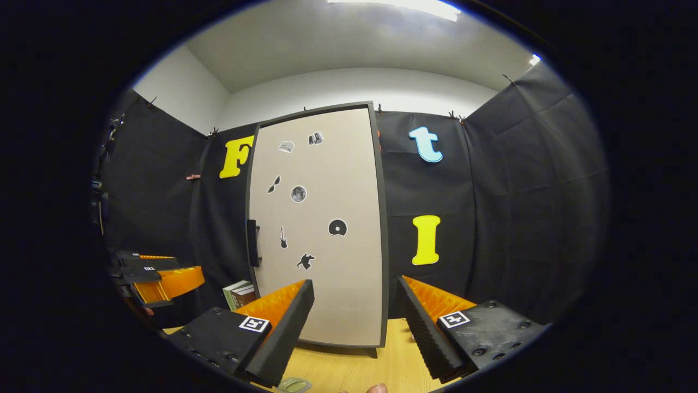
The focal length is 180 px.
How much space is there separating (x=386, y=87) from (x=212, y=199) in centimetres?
173.7

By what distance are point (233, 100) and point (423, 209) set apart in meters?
1.949

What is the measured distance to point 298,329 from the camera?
0.088 m

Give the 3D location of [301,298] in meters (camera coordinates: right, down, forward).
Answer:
(-0.038, 0.086, 0.113)

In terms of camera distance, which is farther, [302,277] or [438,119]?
[438,119]

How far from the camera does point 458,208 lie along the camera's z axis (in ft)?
2.966

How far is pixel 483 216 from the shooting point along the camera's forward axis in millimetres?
683

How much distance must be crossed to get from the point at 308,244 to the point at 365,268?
0.492 ft

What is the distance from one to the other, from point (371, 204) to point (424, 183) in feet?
2.336

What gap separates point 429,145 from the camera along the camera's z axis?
37.76 inches

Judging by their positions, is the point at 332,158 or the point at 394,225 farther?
the point at 394,225

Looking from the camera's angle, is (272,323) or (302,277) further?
(302,277)

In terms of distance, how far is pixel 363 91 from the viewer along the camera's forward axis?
1.236 metres

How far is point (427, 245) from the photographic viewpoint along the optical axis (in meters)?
0.931

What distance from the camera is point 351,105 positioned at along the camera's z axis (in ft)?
1.436

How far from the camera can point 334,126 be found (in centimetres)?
44.6

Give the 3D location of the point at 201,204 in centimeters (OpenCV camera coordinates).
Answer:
(-100.9, 3.3, 86.9)

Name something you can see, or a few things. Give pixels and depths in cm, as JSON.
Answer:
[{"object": "handle", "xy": [252, 243], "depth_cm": 40.9}]
